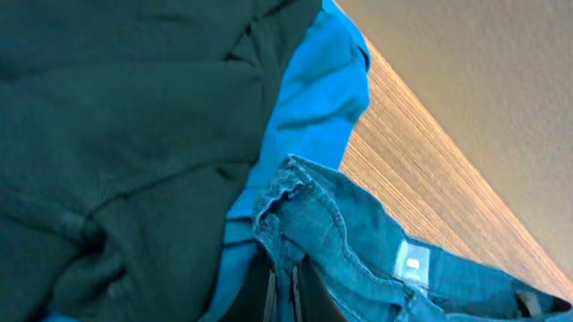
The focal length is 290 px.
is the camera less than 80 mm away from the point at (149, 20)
No.
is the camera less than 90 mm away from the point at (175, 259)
No.
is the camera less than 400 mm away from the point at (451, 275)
Yes.
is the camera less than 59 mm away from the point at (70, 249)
No.
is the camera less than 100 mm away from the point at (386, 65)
No.
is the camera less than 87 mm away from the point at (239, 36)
No.
